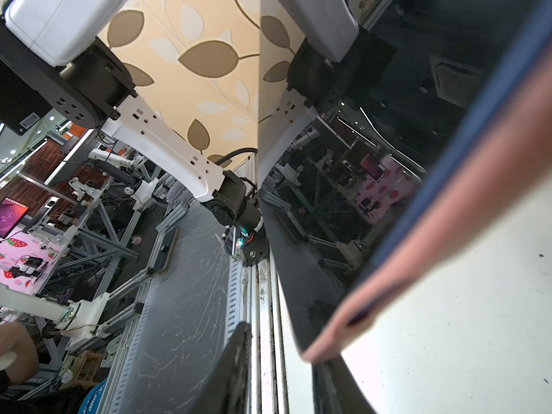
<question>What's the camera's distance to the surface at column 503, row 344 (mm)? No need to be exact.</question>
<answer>218</answer>
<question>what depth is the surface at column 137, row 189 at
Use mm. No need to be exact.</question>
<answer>1327</answer>
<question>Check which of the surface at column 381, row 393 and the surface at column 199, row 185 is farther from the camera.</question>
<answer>surface at column 199, row 185</answer>
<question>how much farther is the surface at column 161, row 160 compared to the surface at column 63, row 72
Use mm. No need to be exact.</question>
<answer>97</answer>
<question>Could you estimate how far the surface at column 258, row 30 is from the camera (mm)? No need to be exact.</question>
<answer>563</answer>
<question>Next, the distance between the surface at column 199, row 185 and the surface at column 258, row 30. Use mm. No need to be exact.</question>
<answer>412</answer>
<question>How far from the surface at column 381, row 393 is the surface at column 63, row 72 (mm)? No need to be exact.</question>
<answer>509</answer>
